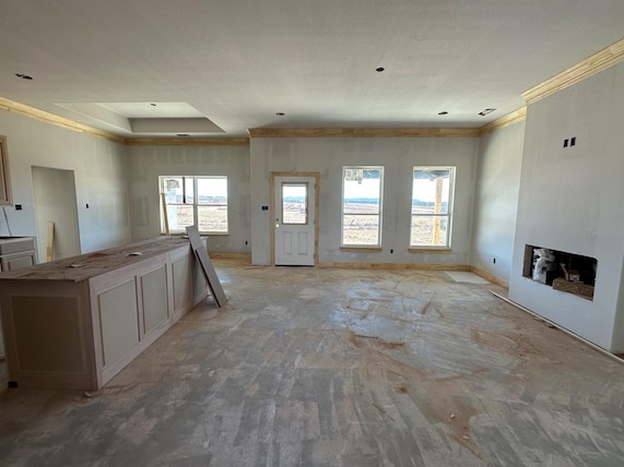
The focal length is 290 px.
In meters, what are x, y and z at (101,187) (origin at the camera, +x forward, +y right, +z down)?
(6.65, -4.84, -1.06)

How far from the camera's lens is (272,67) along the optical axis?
332 cm

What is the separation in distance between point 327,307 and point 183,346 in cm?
197

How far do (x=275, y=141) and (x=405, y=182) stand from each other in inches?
117

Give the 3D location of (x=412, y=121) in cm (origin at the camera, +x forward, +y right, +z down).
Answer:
(578, 195, -218)

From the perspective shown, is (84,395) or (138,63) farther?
(138,63)

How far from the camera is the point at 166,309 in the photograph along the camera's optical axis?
133 inches

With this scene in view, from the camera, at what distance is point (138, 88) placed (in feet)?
13.1

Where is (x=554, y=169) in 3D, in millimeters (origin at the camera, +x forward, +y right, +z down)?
(3668, 2960, -782)

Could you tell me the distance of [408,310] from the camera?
13.6 ft

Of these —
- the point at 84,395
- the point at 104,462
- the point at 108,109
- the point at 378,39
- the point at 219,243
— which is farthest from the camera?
the point at 219,243

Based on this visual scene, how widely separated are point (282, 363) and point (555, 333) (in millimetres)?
3182

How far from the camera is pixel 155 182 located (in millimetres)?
7566

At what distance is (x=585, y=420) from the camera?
209 centimetres

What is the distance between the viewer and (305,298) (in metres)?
4.60

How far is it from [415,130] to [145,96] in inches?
199

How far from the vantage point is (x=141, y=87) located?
3.95m

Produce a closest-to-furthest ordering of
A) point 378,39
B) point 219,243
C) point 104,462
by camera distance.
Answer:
1. point 104,462
2. point 378,39
3. point 219,243

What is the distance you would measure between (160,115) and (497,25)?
245 inches

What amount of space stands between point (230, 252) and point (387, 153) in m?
4.64

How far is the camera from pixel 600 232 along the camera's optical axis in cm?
309

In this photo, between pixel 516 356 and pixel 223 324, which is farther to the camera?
pixel 223 324

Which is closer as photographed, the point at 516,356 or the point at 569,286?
the point at 516,356
